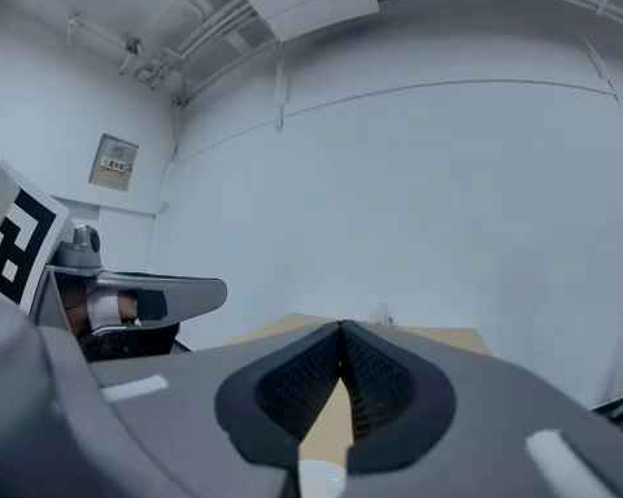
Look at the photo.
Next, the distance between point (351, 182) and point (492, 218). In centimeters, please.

~74.9 centimeters

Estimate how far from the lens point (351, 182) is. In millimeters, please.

That's 1022 millimeters.

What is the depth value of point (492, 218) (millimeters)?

About 662 millimeters from the camera.

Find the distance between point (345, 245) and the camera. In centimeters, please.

102.7 centimeters from the camera.

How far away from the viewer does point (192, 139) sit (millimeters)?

About 1941 millimeters.

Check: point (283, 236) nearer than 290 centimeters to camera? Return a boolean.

true

